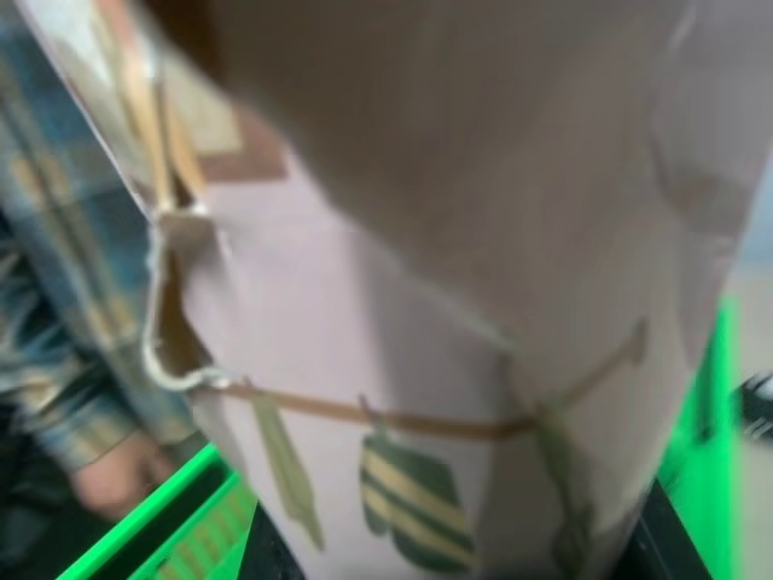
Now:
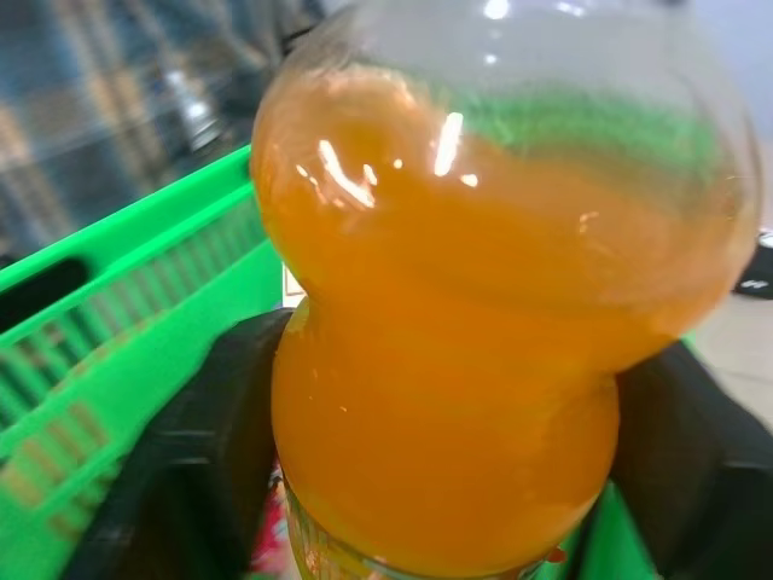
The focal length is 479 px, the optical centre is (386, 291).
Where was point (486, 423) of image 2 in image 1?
out of view
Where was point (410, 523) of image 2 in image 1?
out of view
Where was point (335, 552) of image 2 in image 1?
out of view
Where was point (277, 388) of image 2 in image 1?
out of view
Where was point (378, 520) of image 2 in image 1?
out of view
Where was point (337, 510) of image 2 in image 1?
out of view
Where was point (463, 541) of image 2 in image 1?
out of view
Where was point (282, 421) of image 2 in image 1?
out of view
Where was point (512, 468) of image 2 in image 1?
out of view
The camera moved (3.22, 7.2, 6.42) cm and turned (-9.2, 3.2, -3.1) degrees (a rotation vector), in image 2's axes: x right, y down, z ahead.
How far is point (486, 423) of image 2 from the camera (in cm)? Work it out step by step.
In image 1: out of view, so can't triangulate
Estimated depth ≈ 6.0 cm
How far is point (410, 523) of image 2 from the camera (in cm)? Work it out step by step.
In image 1: out of view, so can't triangulate
Estimated depth ≈ 6.4 cm
